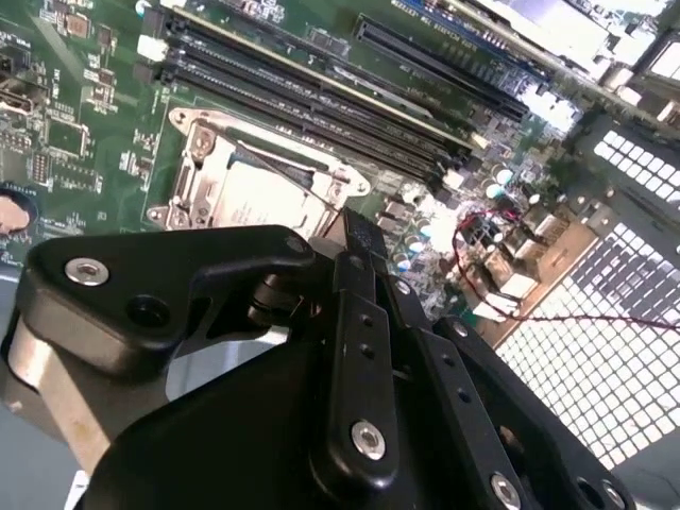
What depth does the camera see point (517, 62) at?
A. 18.2 centimetres
B. 12.4 centimetres
A
Compute the depth of point (610, 375) in camera coordinates.
A. 36.6 centimetres
B. 19.1 centimetres
B
what's the real distance point (366, 464) to point (517, 62)
A. 18.4 centimetres
B. 59.5 centimetres
C. 33.1 centimetres
D. 107.1 centimetres
A
